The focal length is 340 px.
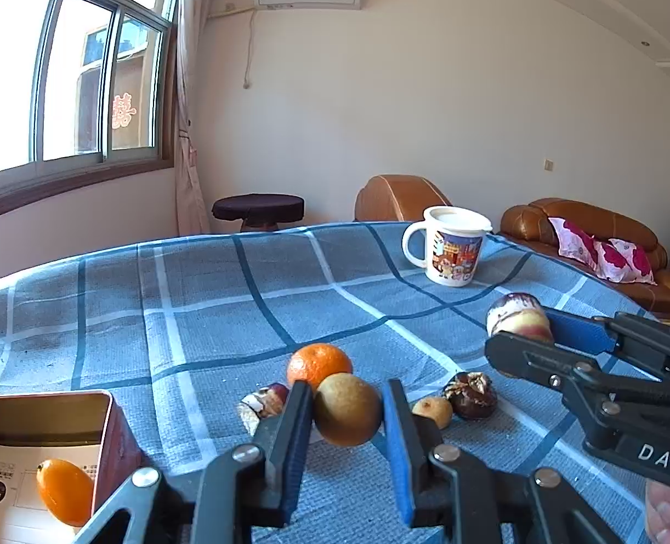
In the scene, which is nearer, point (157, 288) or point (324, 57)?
point (157, 288)

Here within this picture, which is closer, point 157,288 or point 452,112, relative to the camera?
point 157,288

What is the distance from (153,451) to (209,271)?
245mm

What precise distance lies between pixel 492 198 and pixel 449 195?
38.4cm

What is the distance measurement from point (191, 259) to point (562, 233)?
2443mm

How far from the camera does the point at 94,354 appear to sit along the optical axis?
25.6 centimetres

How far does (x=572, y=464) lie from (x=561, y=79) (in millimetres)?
3241

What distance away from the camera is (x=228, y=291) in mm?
376

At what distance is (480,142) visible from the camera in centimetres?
234.4

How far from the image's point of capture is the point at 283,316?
35.4cm

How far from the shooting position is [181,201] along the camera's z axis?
7.206ft

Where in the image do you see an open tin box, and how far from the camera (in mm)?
(109, 423), 136 mm

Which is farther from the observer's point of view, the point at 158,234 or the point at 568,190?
the point at 568,190

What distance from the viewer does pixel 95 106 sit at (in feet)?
4.19

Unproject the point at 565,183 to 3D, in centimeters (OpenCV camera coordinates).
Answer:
(205.1, -85.3, 243.2)

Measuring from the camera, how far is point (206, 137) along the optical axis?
7.609 ft

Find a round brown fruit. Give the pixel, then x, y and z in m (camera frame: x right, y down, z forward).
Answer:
[347,409], at (0.004, 0.047, 0.107)

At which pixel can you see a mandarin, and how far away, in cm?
(320, 365), 22.7 cm

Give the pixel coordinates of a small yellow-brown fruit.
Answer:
[432,411]

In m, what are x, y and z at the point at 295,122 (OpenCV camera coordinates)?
(-0.294, -1.114, 2.317)

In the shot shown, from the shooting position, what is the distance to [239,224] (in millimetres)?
2284

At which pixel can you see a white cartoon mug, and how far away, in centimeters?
(452, 253), 44.4 centimeters

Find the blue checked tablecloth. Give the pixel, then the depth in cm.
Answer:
(224, 302), 35.9 cm
